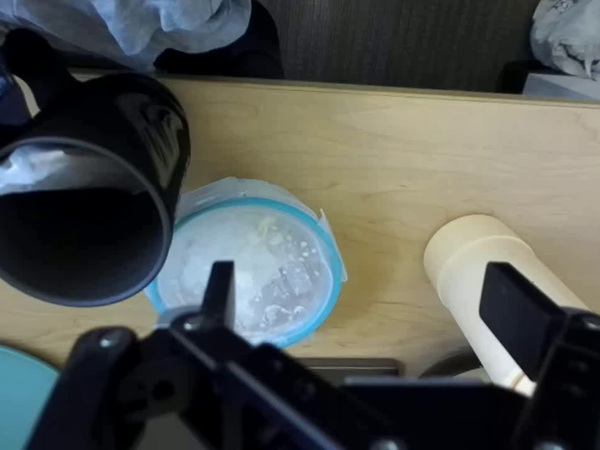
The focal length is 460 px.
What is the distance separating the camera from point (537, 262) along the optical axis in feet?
1.333

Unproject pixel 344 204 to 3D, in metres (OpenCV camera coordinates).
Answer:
(0.042, -0.020, 0.449)

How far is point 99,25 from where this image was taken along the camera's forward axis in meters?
0.350

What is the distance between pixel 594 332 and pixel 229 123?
331 millimetres

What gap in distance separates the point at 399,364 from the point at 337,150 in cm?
29.2

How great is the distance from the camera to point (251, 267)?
0.384m

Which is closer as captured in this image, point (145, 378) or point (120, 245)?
point (145, 378)

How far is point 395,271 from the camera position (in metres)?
0.497

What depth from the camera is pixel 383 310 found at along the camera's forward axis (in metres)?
0.522

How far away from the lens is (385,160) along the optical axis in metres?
0.431

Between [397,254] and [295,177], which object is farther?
[397,254]

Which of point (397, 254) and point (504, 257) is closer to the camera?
point (504, 257)

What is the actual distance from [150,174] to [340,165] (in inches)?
9.19

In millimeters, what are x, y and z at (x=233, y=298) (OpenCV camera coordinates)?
(-21, 23, 141)

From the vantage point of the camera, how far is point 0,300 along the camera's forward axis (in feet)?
1.492

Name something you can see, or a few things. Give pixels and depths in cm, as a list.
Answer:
- tub [267, 275]: 39.0 cm

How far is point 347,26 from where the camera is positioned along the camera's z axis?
117.6 centimetres

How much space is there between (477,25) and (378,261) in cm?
97.8
